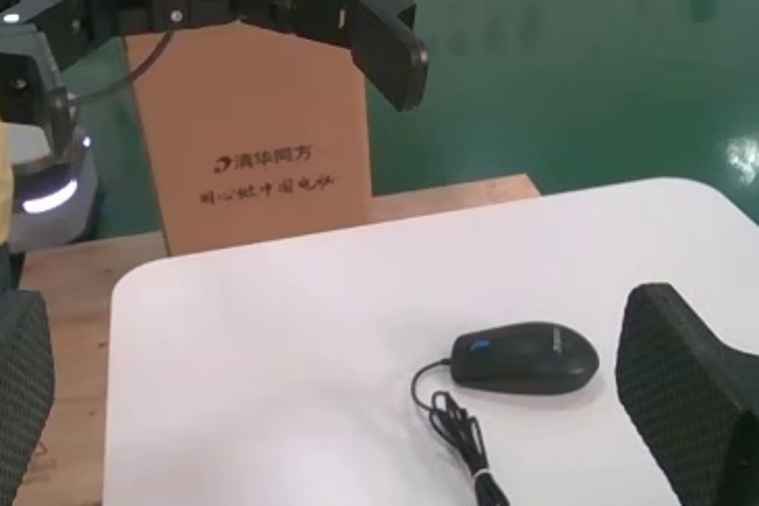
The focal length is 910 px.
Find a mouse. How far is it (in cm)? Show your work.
Pixel: (533, 359)
Endpoints: (451, 358), (598, 358)
Apparent span = 598 - 451 = 147 px
Actual span: about 10.2 cm
Depth = focal length * actual span / apparent span = 910 * 10.2 / 147 = 63.1 cm
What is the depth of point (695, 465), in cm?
12.5
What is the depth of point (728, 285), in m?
0.730
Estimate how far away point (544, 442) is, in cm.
60.2
